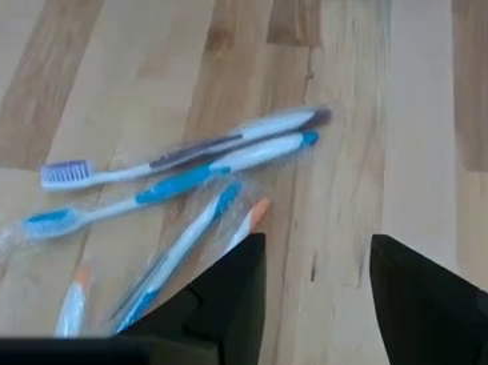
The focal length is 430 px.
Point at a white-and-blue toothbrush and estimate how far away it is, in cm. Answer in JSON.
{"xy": [51, 224], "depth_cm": 25.1}
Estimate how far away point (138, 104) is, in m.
0.30
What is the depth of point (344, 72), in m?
0.30
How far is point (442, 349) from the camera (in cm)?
6.7
